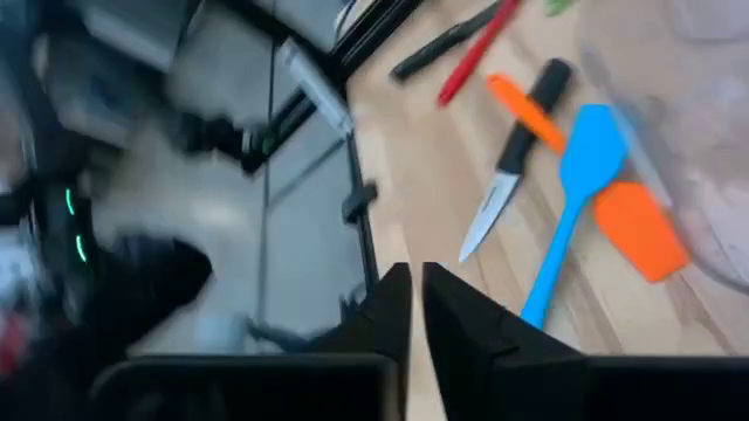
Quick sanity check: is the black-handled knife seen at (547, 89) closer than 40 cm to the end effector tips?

Yes

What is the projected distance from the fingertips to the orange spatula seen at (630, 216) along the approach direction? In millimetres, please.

129 mm along the approach axis.

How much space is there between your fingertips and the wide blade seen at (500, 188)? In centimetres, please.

Looks like 23.3 cm.

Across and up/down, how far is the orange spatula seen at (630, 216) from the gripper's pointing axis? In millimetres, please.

The gripper should go 153 mm right and 33 mm down.

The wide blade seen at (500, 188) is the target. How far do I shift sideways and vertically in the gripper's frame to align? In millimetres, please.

To center the wide blade seen at (500, 188) on the tool axis, the gripper moves 93 mm right and 39 mm down.

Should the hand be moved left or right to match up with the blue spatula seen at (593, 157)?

Right for the blue spatula seen at (593, 157).

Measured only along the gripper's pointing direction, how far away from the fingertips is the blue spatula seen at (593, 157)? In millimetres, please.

154 mm from the fingertips.

